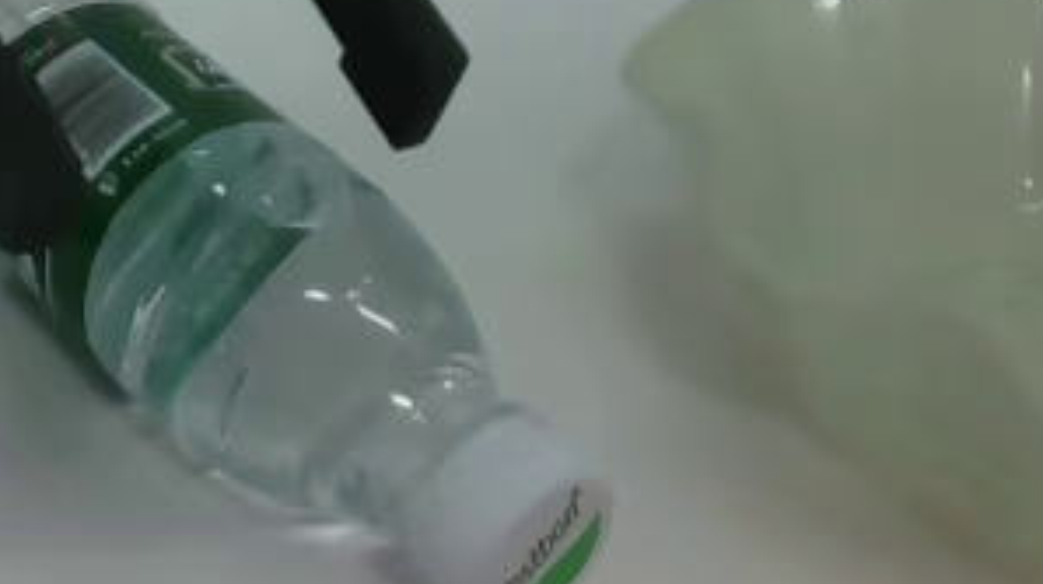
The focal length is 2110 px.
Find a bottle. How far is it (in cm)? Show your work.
Position in the image: (239, 281)
Edges: (150, 412), (373, 189)
Size in the image = √((373 − 150)² + (412 − 189)²) = 315 px
Physical size ≈ 5.8 cm
Depth = focal length × physical size / size in the image = 2110 × 5.8 / 315 = 38.9 cm
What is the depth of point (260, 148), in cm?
39.4
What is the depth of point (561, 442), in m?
0.352
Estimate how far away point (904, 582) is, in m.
0.398
